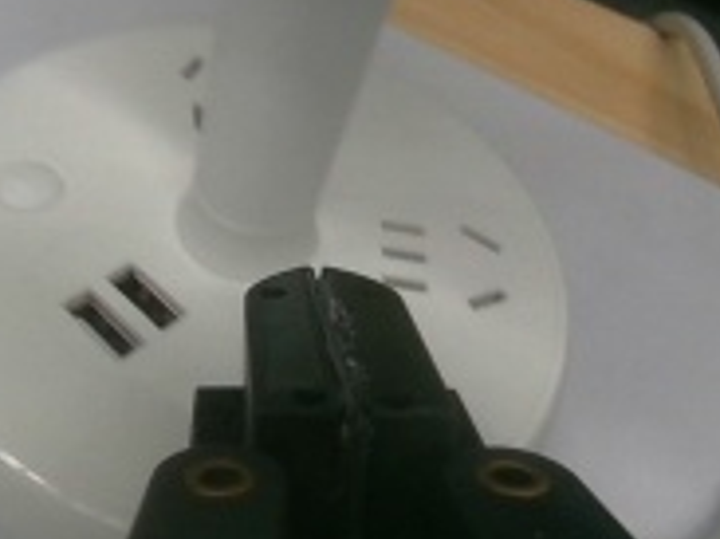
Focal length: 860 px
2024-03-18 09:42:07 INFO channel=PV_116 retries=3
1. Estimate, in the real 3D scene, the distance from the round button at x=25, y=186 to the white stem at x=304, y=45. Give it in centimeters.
Just about 6 centimeters.
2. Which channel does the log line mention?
PV_116
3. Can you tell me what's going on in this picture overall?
A dark gripper with its jaws together points towards a white circular base with a thick stem rising from it. The base has two USB ports, some power socket slots and a round button-like spot. It sits on a pale surface, with something wood-coloured at the top right.
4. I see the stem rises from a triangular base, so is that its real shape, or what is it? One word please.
Circular
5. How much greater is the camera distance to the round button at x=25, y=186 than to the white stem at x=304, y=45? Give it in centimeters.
It's 3 centimeters farther away.
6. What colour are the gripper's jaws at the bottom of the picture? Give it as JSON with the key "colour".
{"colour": "black"}
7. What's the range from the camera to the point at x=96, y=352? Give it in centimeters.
About 12 centimeters from the camera.
